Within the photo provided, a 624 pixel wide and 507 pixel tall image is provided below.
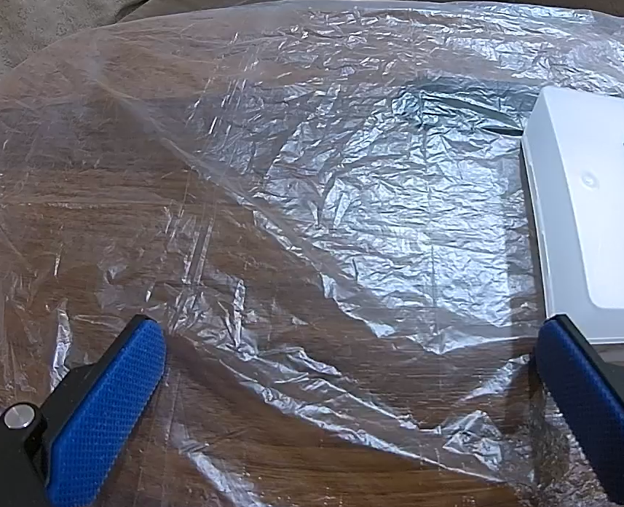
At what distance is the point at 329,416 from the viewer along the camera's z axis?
0.345 feet

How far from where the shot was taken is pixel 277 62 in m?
0.170

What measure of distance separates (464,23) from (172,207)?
15.2 cm

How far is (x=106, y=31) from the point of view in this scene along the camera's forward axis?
19.7cm

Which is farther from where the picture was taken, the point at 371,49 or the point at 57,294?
the point at 371,49

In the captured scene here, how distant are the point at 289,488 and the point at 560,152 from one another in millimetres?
115

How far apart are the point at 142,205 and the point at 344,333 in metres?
0.077

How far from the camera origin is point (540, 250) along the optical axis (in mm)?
121

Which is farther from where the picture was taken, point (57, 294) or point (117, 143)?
point (117, 143)

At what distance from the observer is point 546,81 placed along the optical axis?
15.8cm

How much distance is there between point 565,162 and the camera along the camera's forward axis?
4.29 inches

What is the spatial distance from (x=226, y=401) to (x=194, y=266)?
0.133ft

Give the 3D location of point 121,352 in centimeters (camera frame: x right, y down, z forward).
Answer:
(-4.2, 2.3, 9.2)

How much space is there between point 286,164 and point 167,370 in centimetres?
7.4

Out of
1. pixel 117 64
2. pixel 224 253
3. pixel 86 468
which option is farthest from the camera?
pixel 117 64

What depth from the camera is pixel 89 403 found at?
0.078 m

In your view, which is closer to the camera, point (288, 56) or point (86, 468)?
point (86, 468)

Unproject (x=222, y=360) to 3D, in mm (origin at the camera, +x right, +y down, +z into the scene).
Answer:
(-24, 28, 114)

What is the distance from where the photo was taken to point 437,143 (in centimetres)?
14.4

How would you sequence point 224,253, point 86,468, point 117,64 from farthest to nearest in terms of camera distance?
point 117,64, point 224,253, point 86,468

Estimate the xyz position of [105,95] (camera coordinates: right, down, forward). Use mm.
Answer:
(-90, -65, 169)

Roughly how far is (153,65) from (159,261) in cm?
9.9

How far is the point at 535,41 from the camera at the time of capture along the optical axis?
0.171 meters
